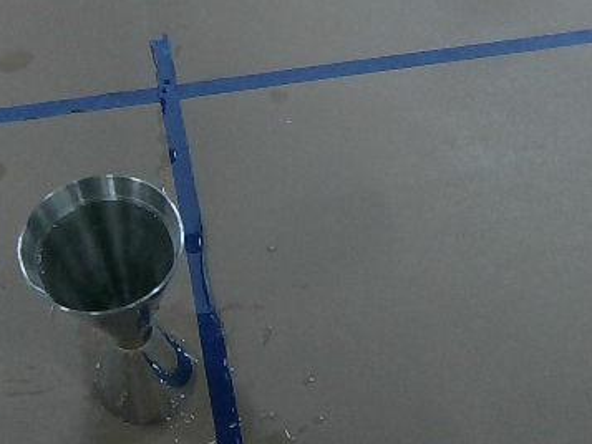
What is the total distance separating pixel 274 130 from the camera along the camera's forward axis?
1.312 ft

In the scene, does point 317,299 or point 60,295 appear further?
point 317,299

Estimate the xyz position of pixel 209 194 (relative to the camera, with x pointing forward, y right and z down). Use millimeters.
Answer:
(378, -42, -13)

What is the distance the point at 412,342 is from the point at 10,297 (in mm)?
179

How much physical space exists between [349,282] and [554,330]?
0.315 feet

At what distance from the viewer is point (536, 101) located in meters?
0.42

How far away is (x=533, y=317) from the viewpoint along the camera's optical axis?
35.2 centimetres

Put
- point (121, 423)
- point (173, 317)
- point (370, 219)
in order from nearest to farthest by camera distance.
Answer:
point (121, 423)
point (173, 317)
point (370, 219)

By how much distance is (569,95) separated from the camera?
0.42 meters

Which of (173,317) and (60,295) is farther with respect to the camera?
(173,317)

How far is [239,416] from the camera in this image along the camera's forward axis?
0.32 m

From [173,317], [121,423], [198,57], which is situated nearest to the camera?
[121,423]

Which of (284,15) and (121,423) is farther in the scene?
(284,15)

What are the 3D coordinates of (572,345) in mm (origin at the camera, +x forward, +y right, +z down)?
(346, 125, 56)

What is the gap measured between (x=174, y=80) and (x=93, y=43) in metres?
0.05

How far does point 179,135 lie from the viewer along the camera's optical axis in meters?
0.40

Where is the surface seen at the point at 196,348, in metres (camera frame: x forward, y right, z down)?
(0.337, -0.043, 0.055)

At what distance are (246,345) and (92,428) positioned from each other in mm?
71

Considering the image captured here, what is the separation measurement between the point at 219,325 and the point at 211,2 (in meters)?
0.20

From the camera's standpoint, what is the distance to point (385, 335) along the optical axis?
0.34 metres

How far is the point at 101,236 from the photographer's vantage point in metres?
0.25

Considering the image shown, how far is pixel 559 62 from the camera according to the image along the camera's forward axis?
0.43 meters
